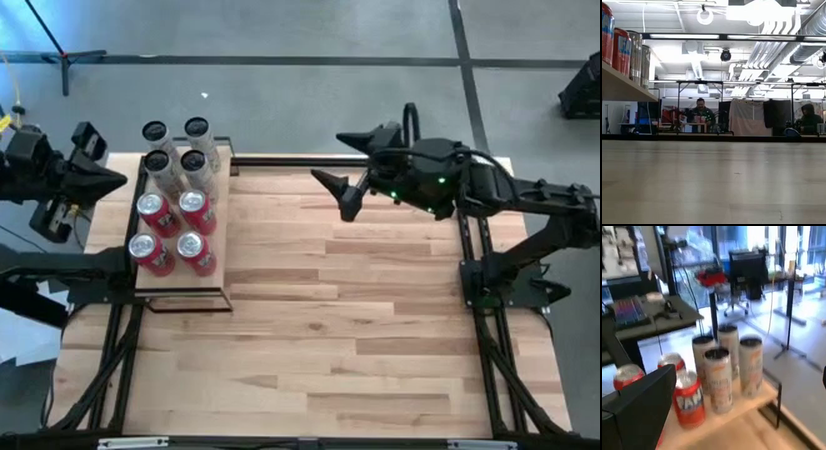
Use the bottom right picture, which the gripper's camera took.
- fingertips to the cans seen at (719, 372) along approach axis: 27.7 cm.
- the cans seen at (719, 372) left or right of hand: Left.
